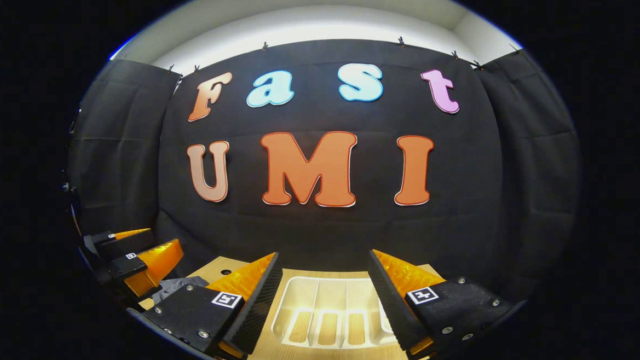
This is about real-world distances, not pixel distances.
Q1. Tell me how far it is between point [448, 132] and point [467, 145].
A1. 127 millimeters

Q2. Tell me how far it is between point [295, 201] and point [438, 195].
A2. 580 millimeters

Q3. Tell me how far it is between point [204, 257] and point [316, 311].
A3. 791 millimeters

